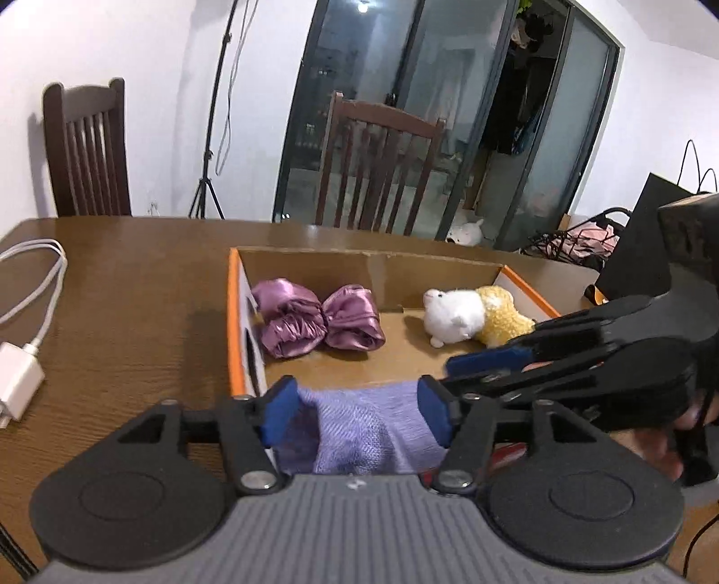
More than 270 cm between the camera and the surface at <342, 148>? (yes/no)
Answer:
no
How far is it from the surface at <496, 241> over to the surface at <317, 346> (cm)? Digits only.
Answer:
253.8
Q: distance between the surface at <541, 335> and the surface at <342, 148> (cm)? Digits only.
Answer:
111.0
What's the camera's distance to the surface at <594, 320> (cm)? Digits only.
Answer:
16.7
